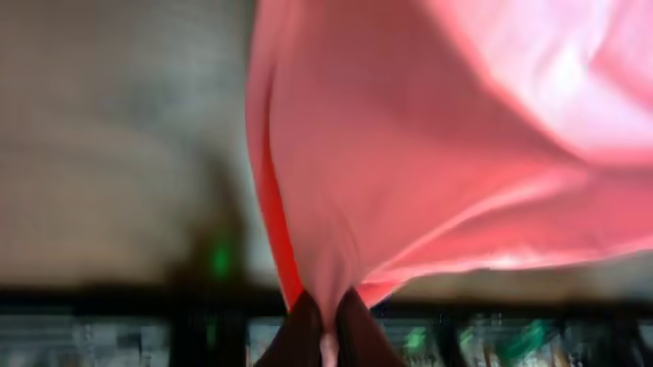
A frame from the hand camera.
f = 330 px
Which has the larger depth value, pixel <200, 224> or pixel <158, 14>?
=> Pixel <200, 224>.
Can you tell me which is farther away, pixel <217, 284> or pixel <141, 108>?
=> Pixel <217, 284>.
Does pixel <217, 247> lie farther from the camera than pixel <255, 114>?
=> Yes.
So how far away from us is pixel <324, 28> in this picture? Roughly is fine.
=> Approx. 161mm.
